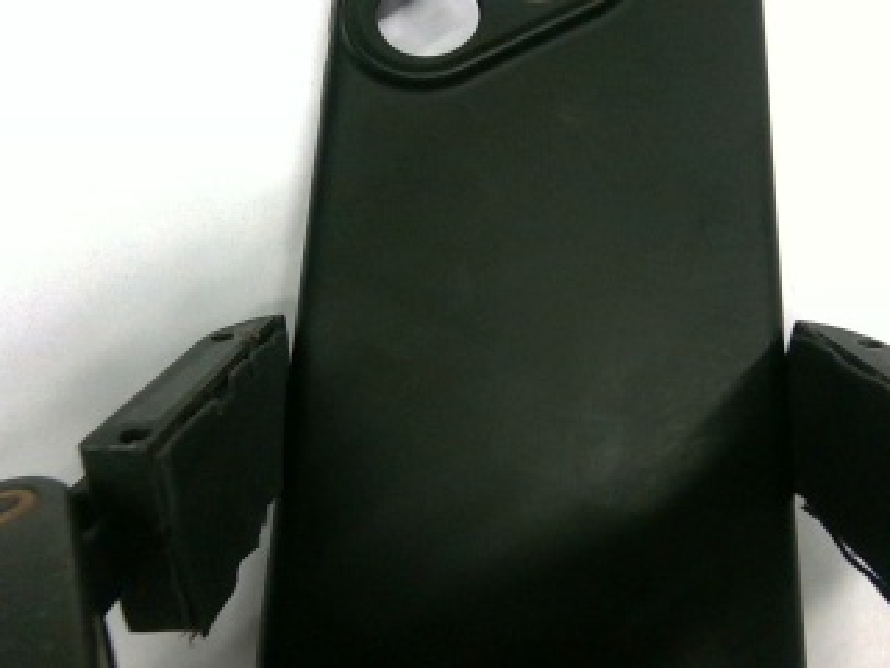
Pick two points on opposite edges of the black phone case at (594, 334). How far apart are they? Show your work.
Physical span ≈ 6.8 cm
Edges: (298, 334), (780, 334)
Apparent span = 780 - 298 = 482 px
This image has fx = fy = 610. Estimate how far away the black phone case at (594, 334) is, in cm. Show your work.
Depth = focal length · physical span / apparent span = 610 · 6.8 / 482 = 8.6 cm
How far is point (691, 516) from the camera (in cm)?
8.2
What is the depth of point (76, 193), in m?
0.106
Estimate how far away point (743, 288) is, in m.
0.087
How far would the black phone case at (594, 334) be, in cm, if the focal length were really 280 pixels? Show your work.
Depth = focal length · physical span / apparent span = 280 · 6.8 / 482 = 4.0 cm
